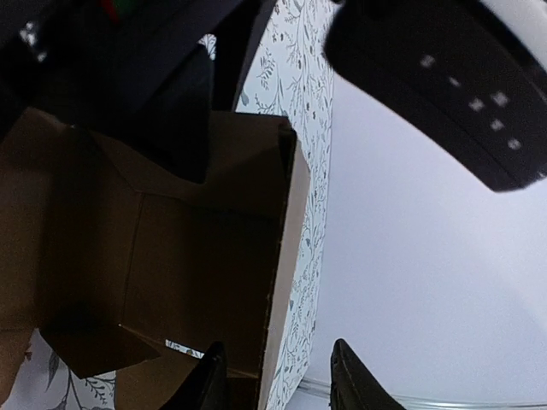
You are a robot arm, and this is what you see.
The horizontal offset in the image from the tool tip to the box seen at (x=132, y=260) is 8.7 centimetres to the left.
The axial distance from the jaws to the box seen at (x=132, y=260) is 6.9 centimetres.
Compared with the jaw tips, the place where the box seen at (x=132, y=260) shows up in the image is higher.
